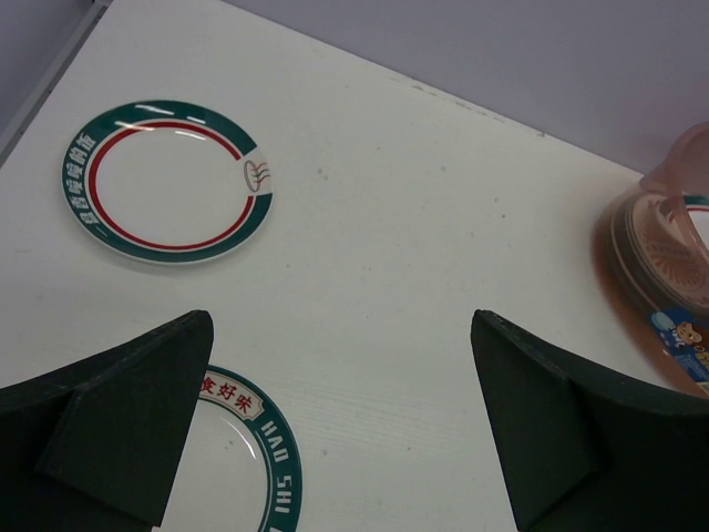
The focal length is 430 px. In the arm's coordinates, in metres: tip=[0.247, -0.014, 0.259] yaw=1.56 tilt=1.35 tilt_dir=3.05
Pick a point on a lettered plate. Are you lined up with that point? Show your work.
Lettered plate: pixel (253, 444)
Where the gripper would land if lowered vertically: (250, 417)
Offset right in the image ≈ 0.005 m
Offset up in the image ≈ -0.022 m
Image right, in the arm's axes = (cos(yaw), sin(yaw)) = (cos(1.56), sin(1.56)) = (0.011, 1.000)
Image up, in the arm's axes = (-sin(yaw), cos(yaw)) = (-1.000, 0.011)
Move = offset right × image right + offset up × image up = 0.005 × (0.011, 1.000) + (-0.022) × (-1.000, 0.011) = (0.022, 0.005) m
Goal = tip + move = (0.247, -0.014) + (0.022, 0.005) = (0.269, -0.009) m
Length of the move = √(0.022² + 0.005²) = 0.023 m
Lined up (within 0.02 m)? 0.023 ≥ 0.02, so no
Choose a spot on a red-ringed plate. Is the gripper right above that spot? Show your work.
Red-ringed plate: pixel (167, 183)
Where the gripper would land if lowered vertically: (250, 417)
Offset right in the image ≈ -0.107 m
Offset up in the image ≈ 0.227 m
Image right, in the arm's axes = (cos(yaw), sin(yaw)) = (cos(1.56), sin(1.56)) = (0.011, 1.000)
Image up, in the arm's axes = (-sin(yaw), cos(yaw)) = (-1.000, 0.011)
Move = offset right × image right + offset up × image up = -0.107 × (0.011, 1.000) + 0.227 × (-1.000, 0.011) = (-0.228, -0.105) m
Goal = tip + move = (0.247, -0.014) + (-0.228, -0.105) = (0.019, -0.119) m
Length of the move = √((-0.228)² + (-0.105)²) = 0.251 m
Lined up (within 0.02 m)? 0.251 ≥ 0.02, so no
